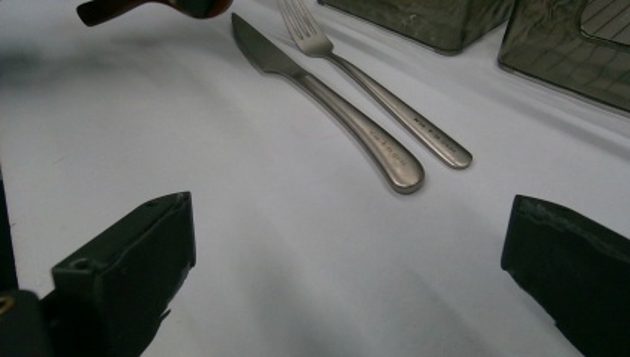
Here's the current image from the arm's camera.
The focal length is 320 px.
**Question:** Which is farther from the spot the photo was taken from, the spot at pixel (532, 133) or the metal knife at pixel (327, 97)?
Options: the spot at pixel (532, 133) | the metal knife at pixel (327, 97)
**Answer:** the metal knife at pixel (327, 97)

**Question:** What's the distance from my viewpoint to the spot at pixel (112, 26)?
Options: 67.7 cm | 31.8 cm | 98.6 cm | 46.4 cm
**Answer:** 31.8 cm

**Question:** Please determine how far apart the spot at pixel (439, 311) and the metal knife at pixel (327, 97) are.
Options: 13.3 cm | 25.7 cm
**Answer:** 13.3 cm

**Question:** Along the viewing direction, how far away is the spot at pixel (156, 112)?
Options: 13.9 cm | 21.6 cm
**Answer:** 21.6 cm

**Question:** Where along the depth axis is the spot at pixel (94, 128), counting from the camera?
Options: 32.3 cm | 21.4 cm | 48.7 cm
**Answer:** 21.4 cm

